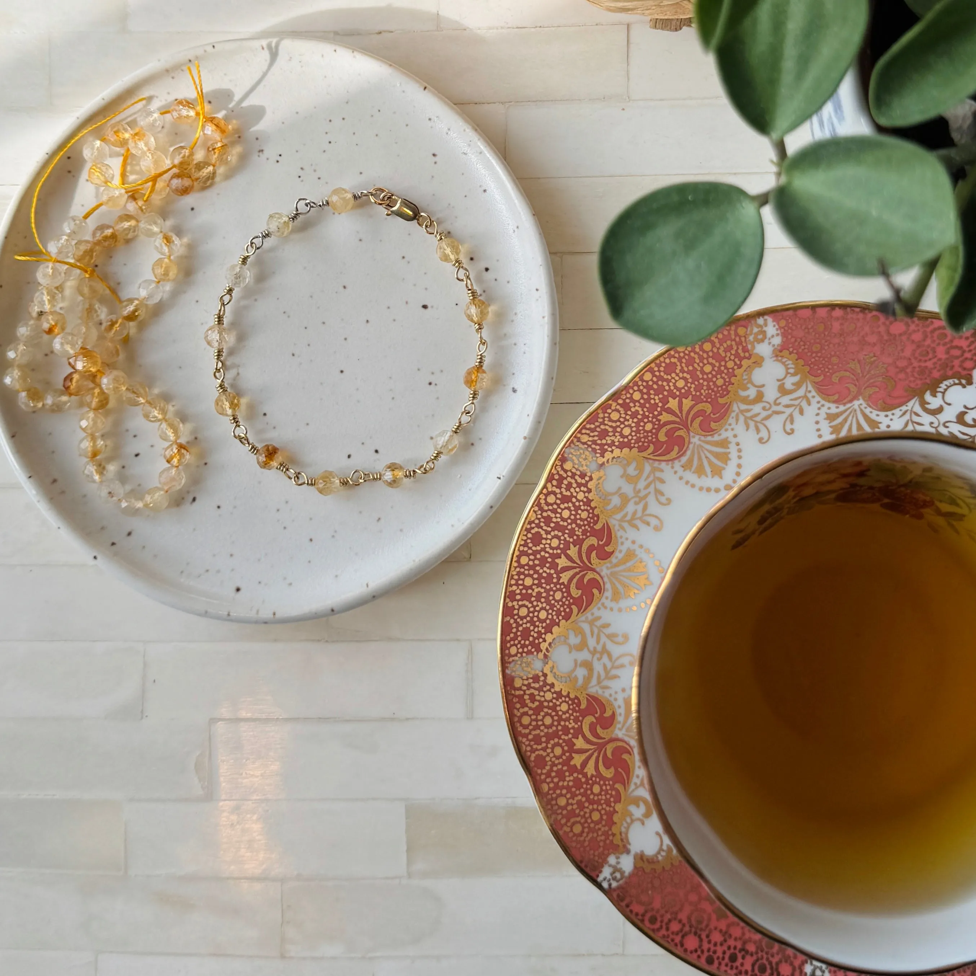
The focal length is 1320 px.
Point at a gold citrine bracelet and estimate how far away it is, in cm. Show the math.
Pixel: (242, 280)
Endpoints: (327, 494), (374, 186)
Apparent size = sqrt((374 - 327)^2 + (494 - 186)^2) = 312 px
Physical size ≈ 6.4 cm
Distance = focal length * physical size / apparent size = 1320 * 6.4 / 312 = 27.1 cm
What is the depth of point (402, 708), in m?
0.285
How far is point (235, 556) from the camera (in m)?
0.273
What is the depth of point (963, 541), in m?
0.227
